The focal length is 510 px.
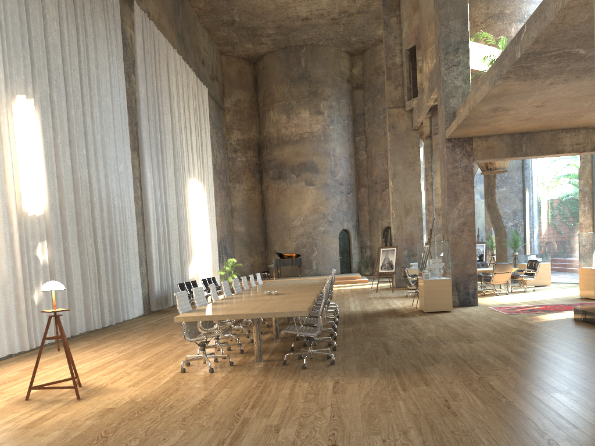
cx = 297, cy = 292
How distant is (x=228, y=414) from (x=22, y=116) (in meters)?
7.18

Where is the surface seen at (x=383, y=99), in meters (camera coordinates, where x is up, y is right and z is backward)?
(9.48, 4.25, -25.16)

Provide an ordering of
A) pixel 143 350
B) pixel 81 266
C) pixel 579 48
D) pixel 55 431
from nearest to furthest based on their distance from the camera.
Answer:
pixel 55 431, pixel 579 48, pixel 143 350, pixel 81 266

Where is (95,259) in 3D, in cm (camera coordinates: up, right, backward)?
(69, -438, -1103)

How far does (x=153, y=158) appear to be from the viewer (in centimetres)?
1488

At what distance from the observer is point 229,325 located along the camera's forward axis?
7.29 m

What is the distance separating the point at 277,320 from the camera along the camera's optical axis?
876 centimetres

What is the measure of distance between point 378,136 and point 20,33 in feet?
63.3

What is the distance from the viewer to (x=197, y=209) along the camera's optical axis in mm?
19053

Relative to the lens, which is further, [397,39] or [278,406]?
[397,39]

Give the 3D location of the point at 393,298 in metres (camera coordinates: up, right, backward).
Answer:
(-0.18, 2.80, -14.98)

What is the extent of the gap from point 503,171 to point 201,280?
33.4 feet

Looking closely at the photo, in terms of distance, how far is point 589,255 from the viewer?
178 feet

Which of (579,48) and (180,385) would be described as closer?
(180,385)

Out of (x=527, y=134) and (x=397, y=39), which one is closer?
(x=527, y=134)

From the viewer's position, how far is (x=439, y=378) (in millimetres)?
5497

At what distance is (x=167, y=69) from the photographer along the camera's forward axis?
1652 centimetres

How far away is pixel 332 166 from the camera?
2538 cm

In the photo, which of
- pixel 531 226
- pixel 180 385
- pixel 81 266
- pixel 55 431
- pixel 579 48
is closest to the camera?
pixel 55 431

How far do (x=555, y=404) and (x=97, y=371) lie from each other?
5506 mm

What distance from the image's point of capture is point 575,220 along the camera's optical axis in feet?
106

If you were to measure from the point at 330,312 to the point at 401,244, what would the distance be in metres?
8.46

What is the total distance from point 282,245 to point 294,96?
7288 mm
